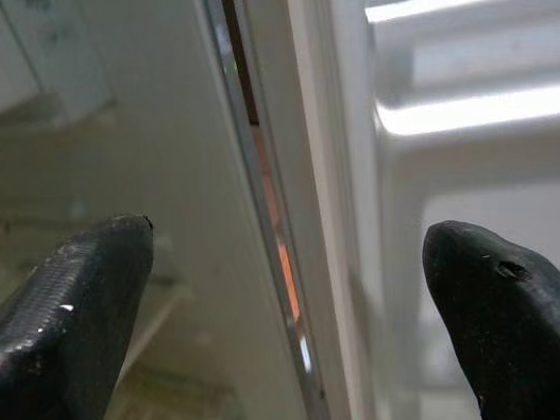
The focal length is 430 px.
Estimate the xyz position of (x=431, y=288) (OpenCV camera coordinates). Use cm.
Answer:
(3.5, 1.9, 10.1)

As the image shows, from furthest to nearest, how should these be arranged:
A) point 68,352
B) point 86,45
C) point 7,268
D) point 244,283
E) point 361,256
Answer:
point 7,268 > point 244,283 > point 86,45 > point 361,256 > point 68,352

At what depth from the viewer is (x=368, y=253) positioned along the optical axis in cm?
21.8

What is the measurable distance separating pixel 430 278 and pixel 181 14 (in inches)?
8.84

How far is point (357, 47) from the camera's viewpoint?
0.562ft

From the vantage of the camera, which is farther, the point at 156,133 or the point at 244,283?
the point at 244,283

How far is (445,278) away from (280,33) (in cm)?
17.9

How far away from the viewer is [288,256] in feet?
1.107

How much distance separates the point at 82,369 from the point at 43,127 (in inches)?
9.97

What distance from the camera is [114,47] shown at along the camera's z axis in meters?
0.277

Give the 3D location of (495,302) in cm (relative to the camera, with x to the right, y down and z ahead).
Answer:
(3.7, 1.6, 7.5)

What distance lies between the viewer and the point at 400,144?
188 millimetres

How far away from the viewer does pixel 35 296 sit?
0.061m

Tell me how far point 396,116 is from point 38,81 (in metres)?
0.206

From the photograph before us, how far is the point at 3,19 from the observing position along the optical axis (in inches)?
8.91

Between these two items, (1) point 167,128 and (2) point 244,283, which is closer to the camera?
(1) point 167,128

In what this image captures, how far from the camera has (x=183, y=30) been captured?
25.9cm

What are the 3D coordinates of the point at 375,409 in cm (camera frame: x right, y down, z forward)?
(6.9, 14.5, 31.1)

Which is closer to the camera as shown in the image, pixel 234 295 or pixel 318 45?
pixel 318 45

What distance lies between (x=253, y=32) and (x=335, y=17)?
92mm

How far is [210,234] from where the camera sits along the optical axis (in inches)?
14.04

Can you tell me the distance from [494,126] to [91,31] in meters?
0.246

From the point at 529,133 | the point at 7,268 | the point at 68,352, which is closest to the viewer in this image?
the point at 68,352
